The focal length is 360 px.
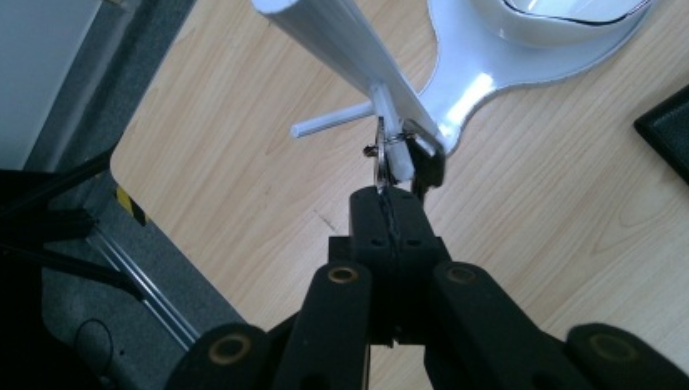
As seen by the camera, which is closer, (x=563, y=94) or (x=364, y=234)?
(x=364, y=234)

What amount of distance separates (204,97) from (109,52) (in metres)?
1.17

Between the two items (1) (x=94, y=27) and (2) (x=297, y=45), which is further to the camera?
(1) (x=94, y=27)

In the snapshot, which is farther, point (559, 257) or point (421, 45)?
point (421, 45)

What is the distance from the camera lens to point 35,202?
44.02 inches

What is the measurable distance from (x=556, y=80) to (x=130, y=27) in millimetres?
1409

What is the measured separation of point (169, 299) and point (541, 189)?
4.093 ft

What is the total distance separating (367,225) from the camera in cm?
8.9

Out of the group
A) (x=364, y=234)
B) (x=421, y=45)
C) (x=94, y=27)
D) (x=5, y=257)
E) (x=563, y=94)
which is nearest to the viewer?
(x=364, y=234)

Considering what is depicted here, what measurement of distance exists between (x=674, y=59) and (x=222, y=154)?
1.336ft

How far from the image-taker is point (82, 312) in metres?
1.37

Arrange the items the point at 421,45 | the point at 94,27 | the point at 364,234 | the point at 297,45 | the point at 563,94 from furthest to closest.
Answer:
the point at 94,27 → the point at 297,45 → the point at 421,45 → the point at 563,94 → the point at 364,234

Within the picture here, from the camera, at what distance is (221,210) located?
0.41 meters

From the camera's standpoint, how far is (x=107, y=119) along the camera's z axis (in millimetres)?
1290

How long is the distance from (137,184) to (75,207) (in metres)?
1.19

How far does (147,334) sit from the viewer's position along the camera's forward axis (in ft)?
4.13

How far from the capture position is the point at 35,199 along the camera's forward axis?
1.11 m

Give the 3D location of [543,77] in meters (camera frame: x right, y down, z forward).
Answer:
(0.156, -0.093, 0.284)

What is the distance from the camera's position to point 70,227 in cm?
124.9

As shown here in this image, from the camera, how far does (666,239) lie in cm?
27.0

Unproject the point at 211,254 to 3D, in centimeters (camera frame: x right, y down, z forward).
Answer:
(-15.2, 6.8, 41.2)

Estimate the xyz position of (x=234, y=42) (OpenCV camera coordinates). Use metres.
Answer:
(-0.120, -0.167, 0.395)

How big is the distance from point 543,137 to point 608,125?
46 mm
